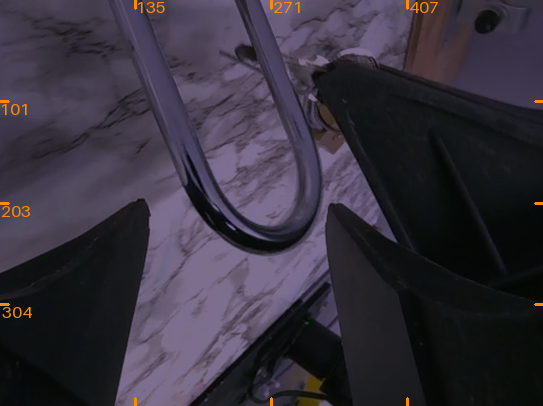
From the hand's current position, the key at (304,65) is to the right.
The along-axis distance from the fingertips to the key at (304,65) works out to 2.6 cm.
